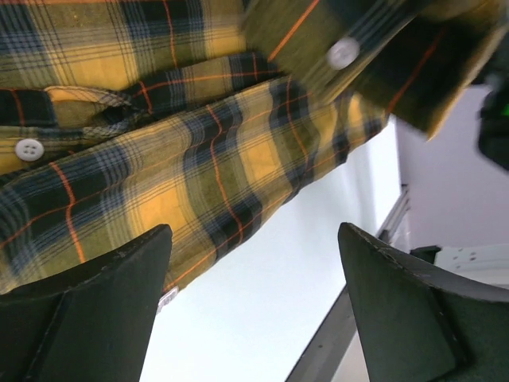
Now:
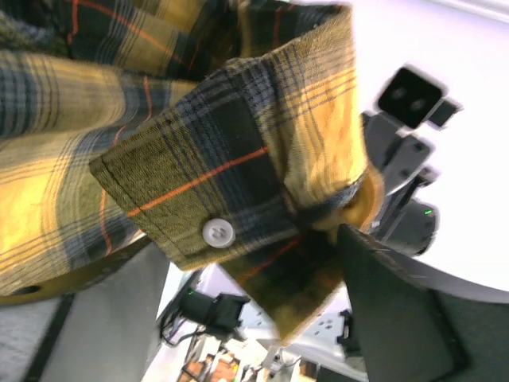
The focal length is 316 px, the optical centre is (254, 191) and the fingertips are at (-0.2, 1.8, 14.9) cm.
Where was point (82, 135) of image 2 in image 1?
[180, 159]
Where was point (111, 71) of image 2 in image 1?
[175, 117]
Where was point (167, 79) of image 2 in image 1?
[229, 96]
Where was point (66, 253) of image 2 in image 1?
[206, 231]
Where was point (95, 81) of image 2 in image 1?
[162, 129]
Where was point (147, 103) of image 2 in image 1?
[215, 120]
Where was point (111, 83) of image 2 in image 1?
[176, 124]
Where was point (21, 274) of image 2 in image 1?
[181, 246]
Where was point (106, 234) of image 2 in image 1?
[235, 215]
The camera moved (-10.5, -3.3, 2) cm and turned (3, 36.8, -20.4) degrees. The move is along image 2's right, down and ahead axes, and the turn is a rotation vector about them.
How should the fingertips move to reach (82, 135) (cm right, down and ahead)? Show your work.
Match in image 1: (180, 159)
Lens distortion: small
With the camera's turn undone = (180, 159) rotated by (-3, -36.8, 20.4) degrees = (-87, 82)
Disparity in x = -87 - 82 = -169 px
Pixels from centre = -87 - 254 = -341 px
Depth = (focal length * move right - pixels from centre * move ahead) / disparity = (316 * (-10.5) - (-341) * 2) / (-169) = (-3318 - (-682)) / (-169) = -2636 / (-169) = 15.6 cm
Right of the camera = (x - centre x) * depth / focal length = (82 - 254) * 15.6 / 316 = -8.5 cm
Down from the camera = (y - centre y) * depth / focal length = (135 - 191) * 15.6 / 316 = -2.8 cm
Offset = (right, down, depth) - fingertips = (-8.5, -2.8, 15.6) - (-0.2, 1.8, 14.9) = (-8.3, -4.6, 0.7) cm
Between the fingers? no
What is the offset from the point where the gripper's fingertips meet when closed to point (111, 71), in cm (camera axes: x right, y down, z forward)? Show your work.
Match in image 1: (175, 117)
Lens distortion: small
With the camera's turn undone = (175, 117) rotated by (-3, -36.8, 20.4) degrees = (-68, 24)
Disparity in x = -68 - 111 = -179 px
Pixels from centre = -68 - 254 = -322 px
Depth = (focal length * move right - pixels from centre * move ahead) / disparity = (316 * (-10.5) - (-322) * 2) / (-179) = (-3318 - (-644)) / (-179) = -2674 / (-179) = 14.9 cm
Right of the camera = (x - centre x) * depth / focal length = (111 - 254) * 14.9 / 316 = -6.7 cm
Down from the camera = (y - centre y) * depth / focal length = (71 - 191) * 14.9 / 316 = -5.7 cm
Offset = (right, down, depth) - fingertips = (-6.7, -5.7, 14.9) - (-0.2, 1.8, 14.9) = (-6.5, -7.5, 0.0) cm
Between the fingers? no
